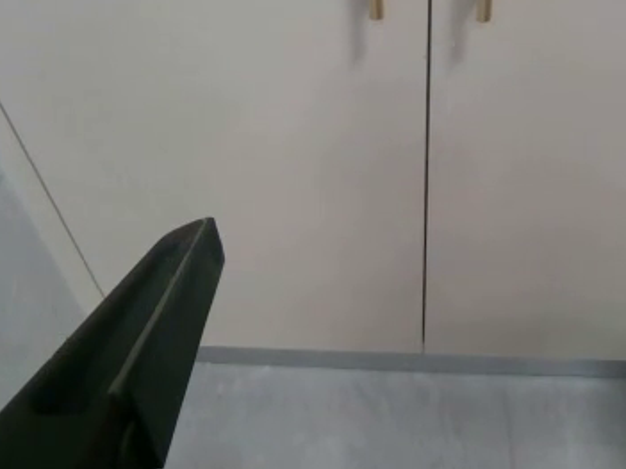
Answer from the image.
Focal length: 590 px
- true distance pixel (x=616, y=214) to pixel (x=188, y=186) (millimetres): 444
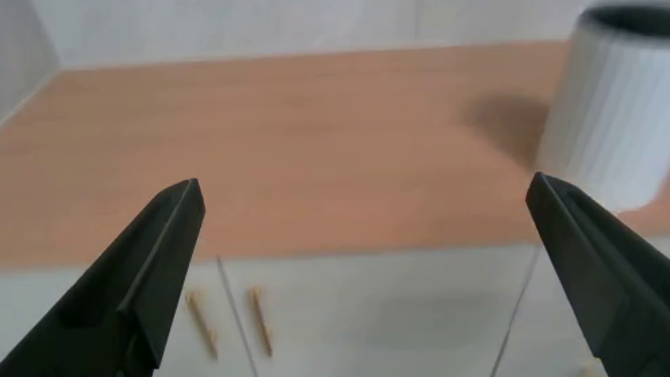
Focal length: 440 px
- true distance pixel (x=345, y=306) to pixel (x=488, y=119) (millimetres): 373
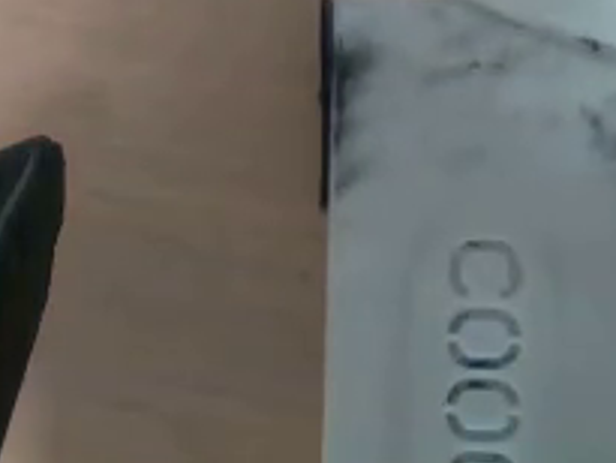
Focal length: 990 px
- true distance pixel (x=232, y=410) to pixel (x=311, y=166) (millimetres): 39
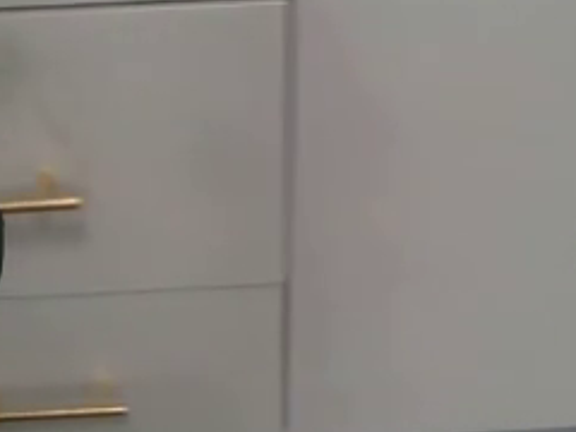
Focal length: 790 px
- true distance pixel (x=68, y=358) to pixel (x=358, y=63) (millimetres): 323
